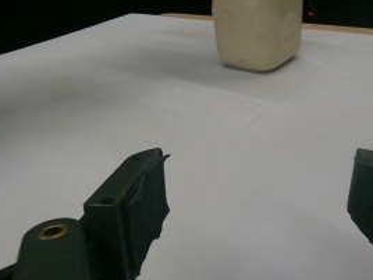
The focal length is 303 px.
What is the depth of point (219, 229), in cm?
17.1
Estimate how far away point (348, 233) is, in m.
0.160
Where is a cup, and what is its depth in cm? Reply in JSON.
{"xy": [258, 32], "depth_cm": 30.3}
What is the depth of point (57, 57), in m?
0.457
